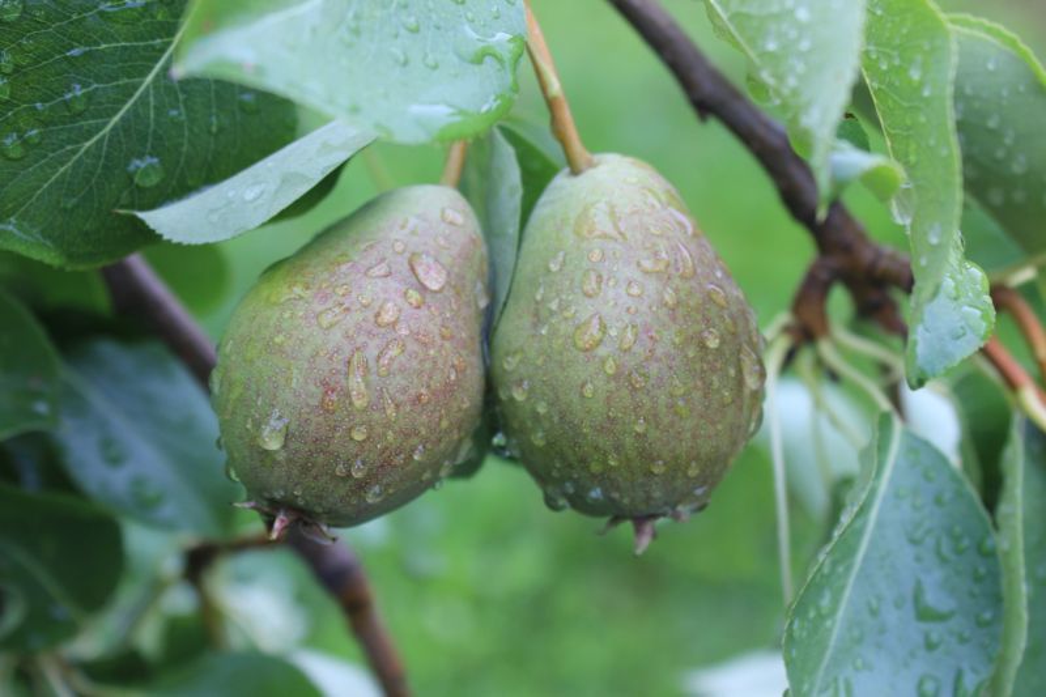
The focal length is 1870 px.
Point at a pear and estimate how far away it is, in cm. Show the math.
Pixel: (624, 351)
Endpoints: (604, 154), (643, 543)
Size in pixels = √((643 - 604)² + (543 - 154)²) = 391 px
Physical size ≈ 6.2 cm
Depth = focal length × physical size / size in pixels = 1870 × 6.2 / 391 = 29.7 cm
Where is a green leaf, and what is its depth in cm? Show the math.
Pixel: (900, 585)
Endpoints: (868, 692), (939, 454)
Size in pixels = √((939 - 868)² + (692 - 454)²) = 248 px
Physical size ≈ 4.3 cm
Depth = focal length × physical size / size in pixels = 1870 × 4.3 / 248 = 32.4 cm
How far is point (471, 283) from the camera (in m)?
0.308
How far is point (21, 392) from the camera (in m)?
0.349
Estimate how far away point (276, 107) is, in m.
0.319
